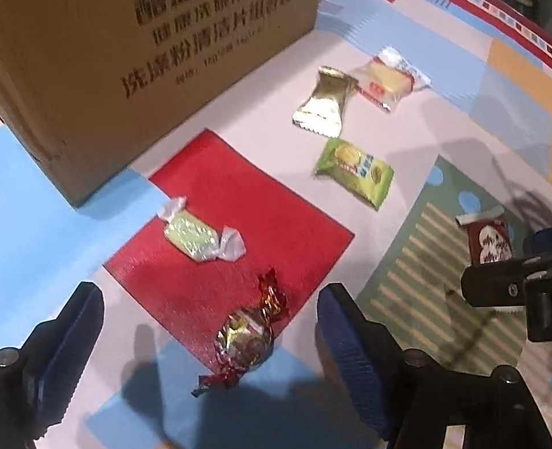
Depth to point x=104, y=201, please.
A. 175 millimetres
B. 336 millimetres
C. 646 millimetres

A

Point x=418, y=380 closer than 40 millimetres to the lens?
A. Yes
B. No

B

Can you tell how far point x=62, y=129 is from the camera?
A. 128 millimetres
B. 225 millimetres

A

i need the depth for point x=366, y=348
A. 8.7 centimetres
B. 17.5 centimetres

A

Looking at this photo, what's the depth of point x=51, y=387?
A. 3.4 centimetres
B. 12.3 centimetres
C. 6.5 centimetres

C

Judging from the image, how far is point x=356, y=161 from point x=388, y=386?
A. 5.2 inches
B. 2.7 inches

A

